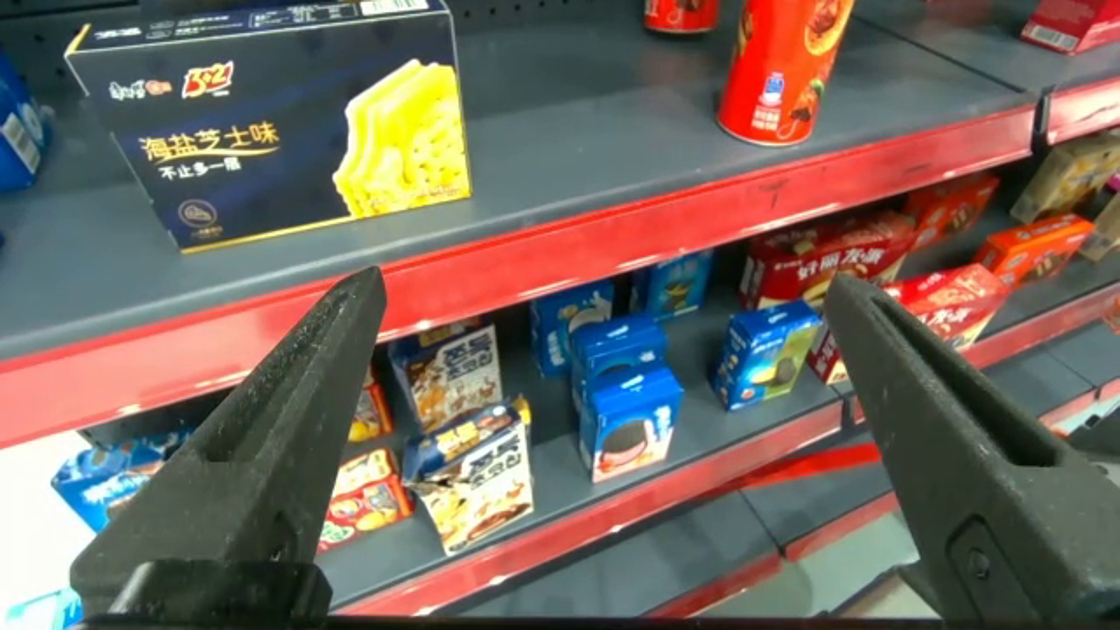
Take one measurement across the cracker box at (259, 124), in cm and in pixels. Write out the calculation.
Actual span: about 15.3 cm
Opposite edges: (116, 140), (459, 102)
Span in the image = sqrt((459 - 116)^2 + (140 - 102)^2) = 345 px
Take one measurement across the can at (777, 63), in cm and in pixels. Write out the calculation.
Actual span: about 6.0 cm
Opposite edges: (735, 50), (827, 79)
Span in the image = sqrt((827 - 735)^2 + (79 - 50)^2) = 96 px
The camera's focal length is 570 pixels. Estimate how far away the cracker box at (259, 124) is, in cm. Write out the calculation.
Depth = focal length * actual span / span in the image = 570 * 15.3 / 345 = 25.3 cm
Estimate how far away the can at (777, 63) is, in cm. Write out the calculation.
Depth = focal length * actual span / span in the image = 570 * 6.0 / 96 = 35.6 cm
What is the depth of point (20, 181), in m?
0.33
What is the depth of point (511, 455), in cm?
54.0
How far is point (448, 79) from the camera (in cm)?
28.1
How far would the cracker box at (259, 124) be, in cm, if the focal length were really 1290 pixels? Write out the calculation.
Depth = focal length * actual span / span in the image = 1290 * 15.3 / 345 = 57.2 cm
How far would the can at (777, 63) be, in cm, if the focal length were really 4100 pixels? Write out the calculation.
Depth = focal length * actual span / span in the image = 4100 * 6.0 / 96 = 256.2 cm
